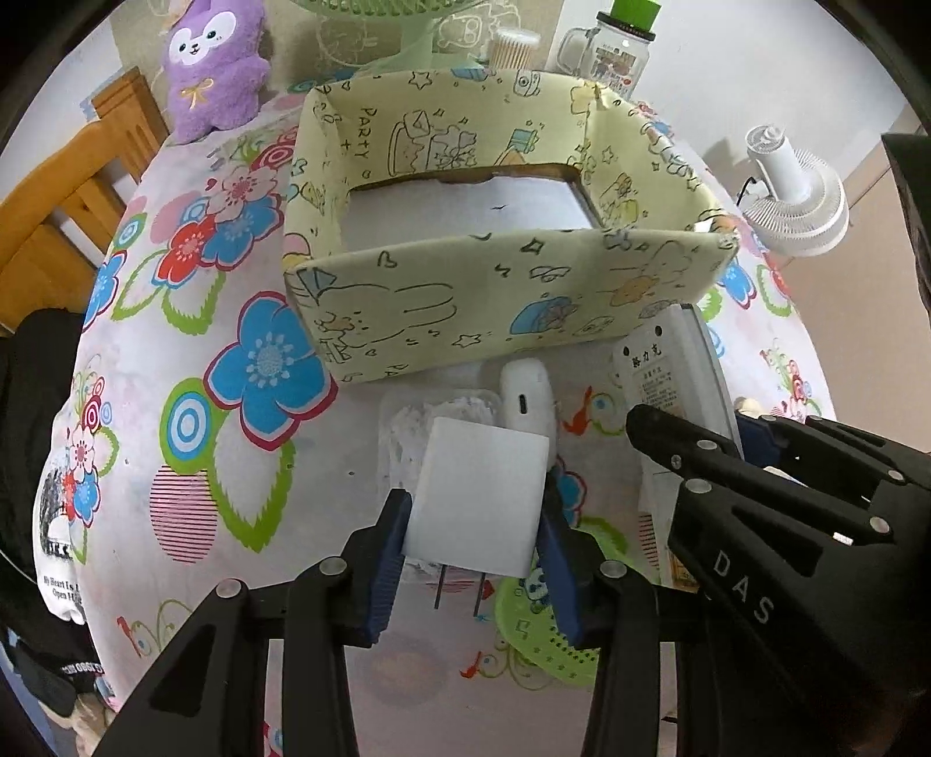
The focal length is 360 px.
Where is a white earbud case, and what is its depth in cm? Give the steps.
Pixel: (527, 396)
Opposite edges: (502, 416), (555, 412)
Size in pixels = √((555 - 502)² + (416 - 412)²) = 53 px
Actual size ≈ 2.3 cm
Distance from the camera = focal length · actual size / size in pixels = 360 · 2.3 / 53 = 15.6 cm
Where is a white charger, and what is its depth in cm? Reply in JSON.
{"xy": [480, 495], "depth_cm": 10.5}
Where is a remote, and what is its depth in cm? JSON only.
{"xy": [670, 373], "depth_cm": 12.1}
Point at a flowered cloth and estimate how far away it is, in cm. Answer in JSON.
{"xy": [175, 524], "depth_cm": 14.6}
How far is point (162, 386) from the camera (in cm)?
16.6
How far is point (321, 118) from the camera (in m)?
0.129
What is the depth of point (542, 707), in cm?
14.4
